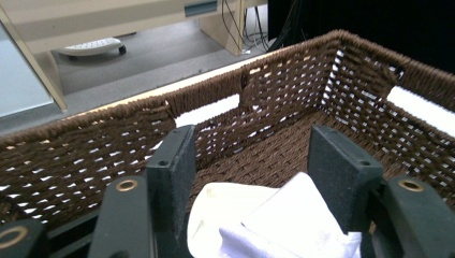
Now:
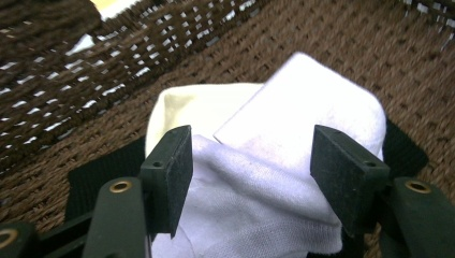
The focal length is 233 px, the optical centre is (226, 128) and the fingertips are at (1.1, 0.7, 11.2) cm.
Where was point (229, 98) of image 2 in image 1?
[250, 196]
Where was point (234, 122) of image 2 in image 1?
[256, 214]
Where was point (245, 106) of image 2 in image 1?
[264, 204]
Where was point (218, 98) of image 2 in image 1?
[242, 195]
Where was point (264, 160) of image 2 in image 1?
[279, 243]
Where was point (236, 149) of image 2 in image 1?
[258, 234]
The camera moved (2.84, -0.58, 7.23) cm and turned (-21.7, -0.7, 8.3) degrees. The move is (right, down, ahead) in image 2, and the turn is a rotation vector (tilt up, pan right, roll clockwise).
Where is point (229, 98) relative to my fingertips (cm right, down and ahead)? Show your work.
Same point in image 1: (250, 196)
Lens distortion: small
Corrected for the turn = (250, 196) rotated by (21.7, 0.7, -8.3) degrees = (255, 102)
Shift in x = 255 − 229 = 26 px
Pixels from centre = 255 − 226 = 29 px
Depth = (focal length × move right − pixels from centre × move ahead) ÷ shift = (233 × 2.84 − 29 × 7.23) ÷ 26 = (661.72 − 209.67) ÷ 26 = 452.05 ÷ 26 = 17.4 cm
Right of the camera = (x − centre x) × depth ÷ focal length = (229 − 226) × 17.4 ÷ 233 = 0.2 cm
Down from the camera = (y − centre y) × depth ÷ focal length = (98 − 128) × 17.4 ÷ 233 = -2.2 cm
Offset = (right, down, depth) − fingertips = (0.2, -2.2, 17.4) − (1.1, 0.7, 11.2) = (-0.9, -2.9, 6.2) cm
If I closed now, would that point be between the fingertips? no
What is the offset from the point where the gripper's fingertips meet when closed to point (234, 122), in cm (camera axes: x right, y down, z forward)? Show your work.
Same point in image 1: (256, 214)
Lens distortion: small
Corrected for the turn = (256, 214) rotated by (21.7, 0.7, -8.3) degrees = (262, 117)
Shift in x = 262 − 234 = 28 px
Pixels from centre = 262 − 226 = 36 px
Depth = (focal length × move right − pixels from centre × move ahead) ÷ shift = (233 × 2.84 − 36 × 7.23) ÷ 28 = (661.72 − 260.28) ÷ 28 = 401.44 ÷ 28 = 14.3 cm
Right of the camera = (x − centre x) × depth ÷ focal length = (234 − 226) × 14.3 ÷ 233 = 0.5 cm
Down from the camera = (y − centre y) × depth ÷ focal length = (122 − 128) × 14.3 ÷ 233 = -0.4 cm
Offset = (right, down, depth) − fingertips = (0.5, -0.4, 14.3) − (1.1, 0.7, 11.2) = (-0.6, -1.1, 3.1) cm
If I closed now, would that point be between the fingertips? no
